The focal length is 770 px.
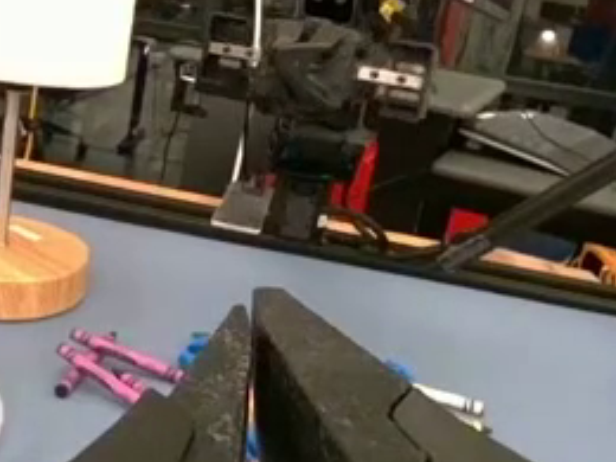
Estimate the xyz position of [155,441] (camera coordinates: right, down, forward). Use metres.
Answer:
(-0.013, 0.017, 0.063)

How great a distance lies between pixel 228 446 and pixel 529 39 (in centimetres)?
385.4

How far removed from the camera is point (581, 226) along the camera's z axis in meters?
1.050

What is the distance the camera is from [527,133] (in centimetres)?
124.0

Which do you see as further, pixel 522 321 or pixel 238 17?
pixel 522 321

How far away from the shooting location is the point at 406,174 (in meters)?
1.122

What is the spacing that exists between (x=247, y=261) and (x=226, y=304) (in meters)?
0.111

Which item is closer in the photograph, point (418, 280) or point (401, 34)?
point (401, 34)

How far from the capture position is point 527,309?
769mm

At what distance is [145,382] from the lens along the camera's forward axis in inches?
18.71

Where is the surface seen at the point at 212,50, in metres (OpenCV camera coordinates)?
(-0.080, -0.148, 0.624)

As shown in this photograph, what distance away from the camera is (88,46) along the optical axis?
0.475 m

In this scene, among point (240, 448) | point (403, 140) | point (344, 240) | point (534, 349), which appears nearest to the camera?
point (240, 448)

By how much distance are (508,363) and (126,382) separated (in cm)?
31.5

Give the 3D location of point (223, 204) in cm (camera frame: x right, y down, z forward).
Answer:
(-9.2, -2.8, 82.1)

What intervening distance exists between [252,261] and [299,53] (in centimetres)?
23.3

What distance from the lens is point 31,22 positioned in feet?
1.467

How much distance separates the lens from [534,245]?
1.052 meters

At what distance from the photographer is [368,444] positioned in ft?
0.220

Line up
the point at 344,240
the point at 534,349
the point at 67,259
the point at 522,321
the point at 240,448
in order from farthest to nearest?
1. the point at 344,240
2. the point at 522,321
3. the point at 534,349
4. the point at 67,259
5. the point at 240,448

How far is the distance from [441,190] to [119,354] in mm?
704

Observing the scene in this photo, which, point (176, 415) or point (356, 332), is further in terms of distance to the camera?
point (356, 332)
